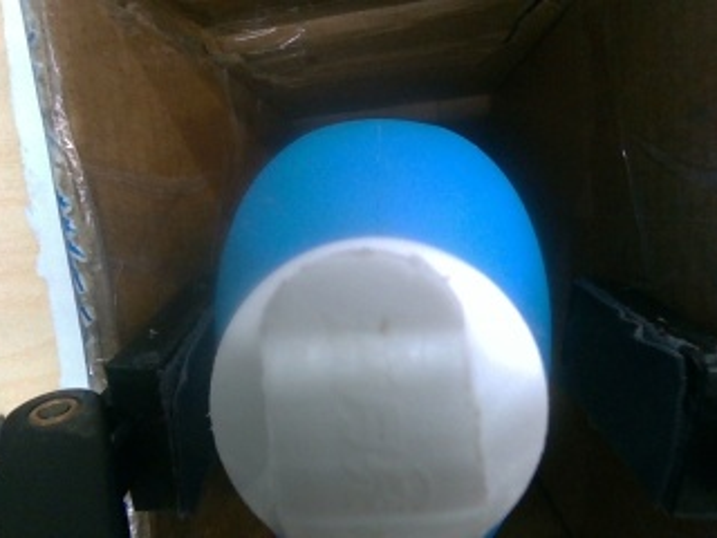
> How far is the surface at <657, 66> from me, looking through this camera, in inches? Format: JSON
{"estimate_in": 3.5}
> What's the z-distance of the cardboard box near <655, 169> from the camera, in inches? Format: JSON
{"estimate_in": 3.6}
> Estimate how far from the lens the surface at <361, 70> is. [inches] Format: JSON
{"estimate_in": 6.4}
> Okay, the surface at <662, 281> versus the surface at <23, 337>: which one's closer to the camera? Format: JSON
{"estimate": "surface at <662, 281>"}
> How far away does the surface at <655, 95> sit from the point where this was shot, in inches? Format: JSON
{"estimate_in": 3.5}
